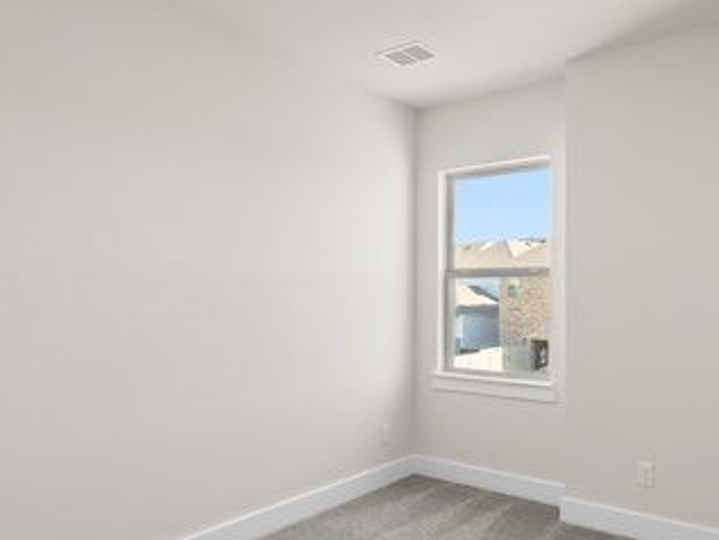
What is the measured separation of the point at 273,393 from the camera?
3.58 metres

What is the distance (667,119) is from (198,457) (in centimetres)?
301

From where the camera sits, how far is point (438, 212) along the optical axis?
4561mm

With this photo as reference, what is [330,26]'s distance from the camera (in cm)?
329

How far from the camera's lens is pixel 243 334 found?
3447mm

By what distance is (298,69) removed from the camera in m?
3.80

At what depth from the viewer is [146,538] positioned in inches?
117

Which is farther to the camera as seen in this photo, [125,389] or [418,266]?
[418,266]

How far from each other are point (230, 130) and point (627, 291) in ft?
7.61

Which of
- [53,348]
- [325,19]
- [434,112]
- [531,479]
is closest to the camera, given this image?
[53,348]

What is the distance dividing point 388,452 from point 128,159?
2.59 m

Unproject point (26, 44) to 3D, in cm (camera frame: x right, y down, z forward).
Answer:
(-131, -89, 268)

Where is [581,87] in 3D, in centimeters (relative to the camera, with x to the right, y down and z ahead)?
(130, -106, 355)

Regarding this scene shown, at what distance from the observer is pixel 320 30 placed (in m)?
3.35

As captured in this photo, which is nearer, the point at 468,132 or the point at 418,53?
the point at 418,53

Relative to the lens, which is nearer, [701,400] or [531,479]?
[701,400]

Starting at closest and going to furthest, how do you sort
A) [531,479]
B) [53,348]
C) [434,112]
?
[53,348]
[531,479]
[434,112]

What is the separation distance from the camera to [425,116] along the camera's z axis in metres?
4.66

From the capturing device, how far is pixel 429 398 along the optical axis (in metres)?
4.50

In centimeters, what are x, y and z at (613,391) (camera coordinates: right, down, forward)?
(144, 69, 334)

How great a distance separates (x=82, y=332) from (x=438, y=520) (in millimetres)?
2183

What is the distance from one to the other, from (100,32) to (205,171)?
0.74 metres

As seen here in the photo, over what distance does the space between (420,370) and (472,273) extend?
0.82m
